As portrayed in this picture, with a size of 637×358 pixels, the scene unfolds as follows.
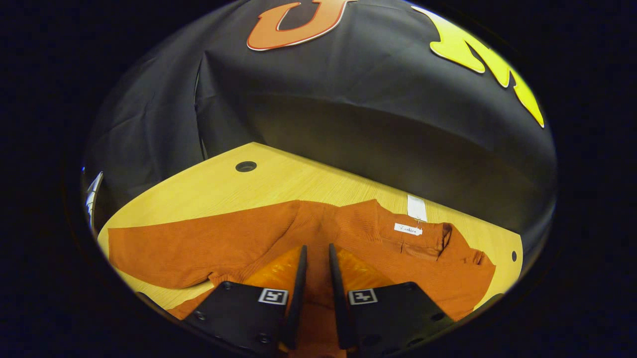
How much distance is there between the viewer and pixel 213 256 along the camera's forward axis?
0.145 meters

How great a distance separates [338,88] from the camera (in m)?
0.256

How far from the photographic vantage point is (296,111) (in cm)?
34.7

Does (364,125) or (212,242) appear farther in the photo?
(364,125)

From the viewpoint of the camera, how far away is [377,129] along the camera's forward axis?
11.95 inches

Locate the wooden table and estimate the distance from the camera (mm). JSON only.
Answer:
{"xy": [298, 181], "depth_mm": 375}

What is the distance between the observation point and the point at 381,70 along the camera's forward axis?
0.205m

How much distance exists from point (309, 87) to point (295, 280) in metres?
0.364

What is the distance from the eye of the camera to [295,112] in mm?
349

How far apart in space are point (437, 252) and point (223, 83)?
2.595 ft

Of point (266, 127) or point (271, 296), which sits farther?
point (266, 127)

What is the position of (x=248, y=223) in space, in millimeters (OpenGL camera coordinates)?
(-102, -66, -204)

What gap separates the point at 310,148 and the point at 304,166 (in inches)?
2.33

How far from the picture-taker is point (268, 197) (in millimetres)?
319

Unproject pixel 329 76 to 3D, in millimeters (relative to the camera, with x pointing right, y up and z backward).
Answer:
(18, 239, -251)

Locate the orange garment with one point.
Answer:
[348, 233]

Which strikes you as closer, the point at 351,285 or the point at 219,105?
the point at 351,285

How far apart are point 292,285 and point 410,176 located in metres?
0.380

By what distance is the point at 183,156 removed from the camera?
18.99 inches
